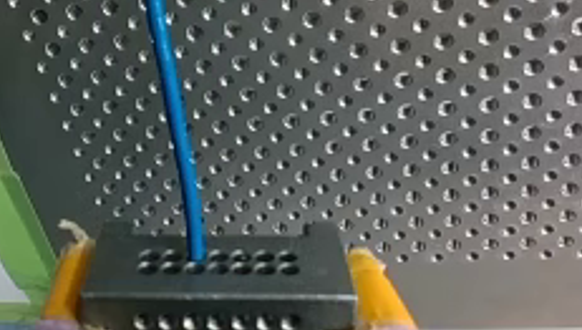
The perforated plate at pixel column 454, row 26 lies at a distance from the spot at pixel column 301, row 114 of about 91 mm.
Measured from the camera, the spot at pixel column 535, row 64 is 385 mm away.
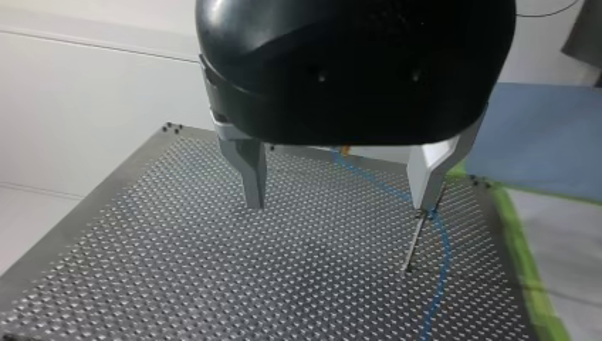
The spot at pixel column 26, row 183 lies at a distance from the spot at pixel column 378, row 250 of about 1727 mm.
Measured from the camera, the spot at pixel column 77, row 43 is 1504 mm away.
